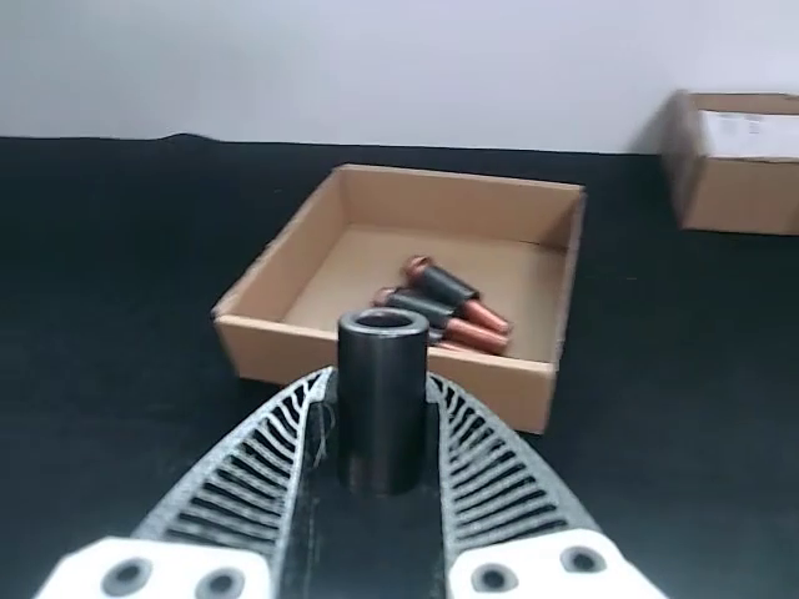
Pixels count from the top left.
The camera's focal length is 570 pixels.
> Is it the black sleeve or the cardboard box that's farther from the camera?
the cardboard box
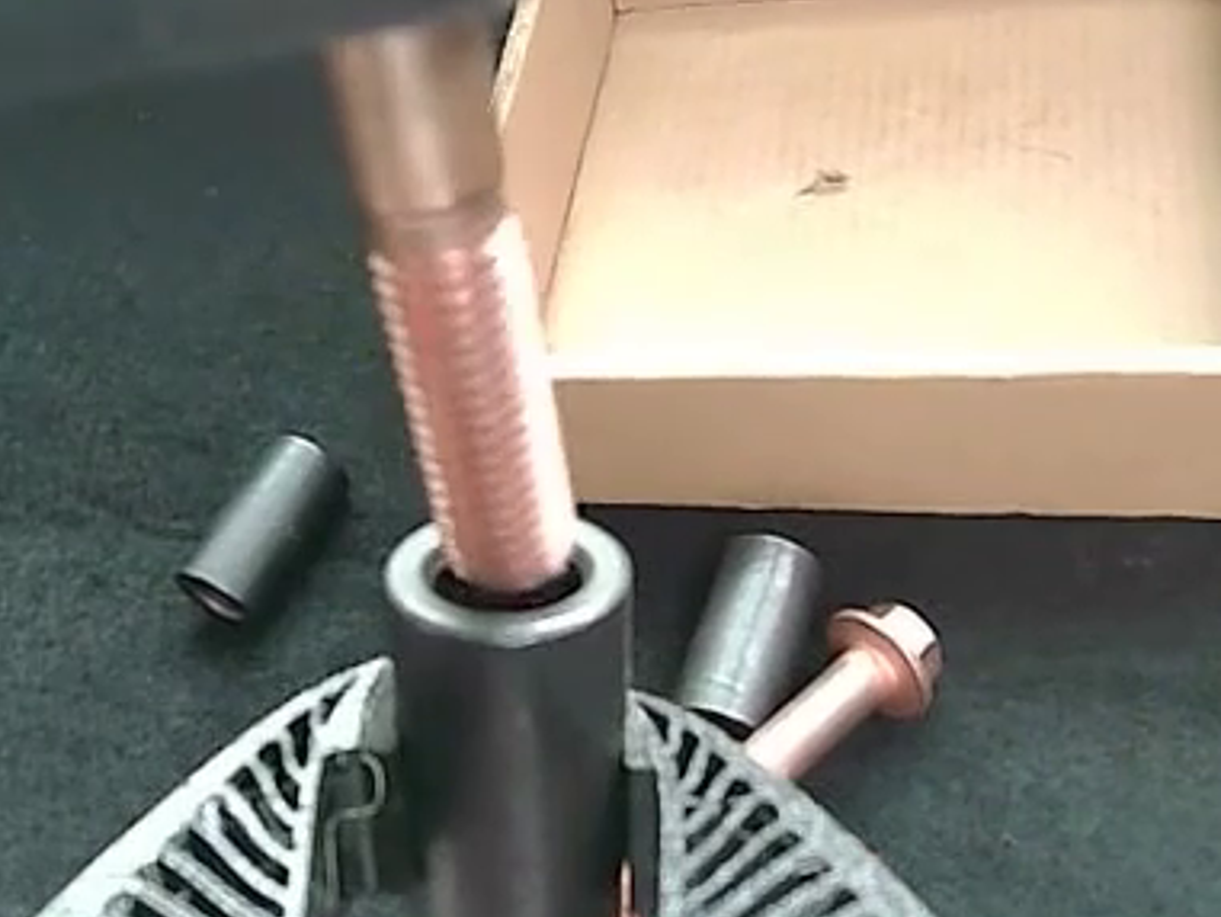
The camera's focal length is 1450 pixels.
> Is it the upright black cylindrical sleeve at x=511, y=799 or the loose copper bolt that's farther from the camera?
the loose copper bolt
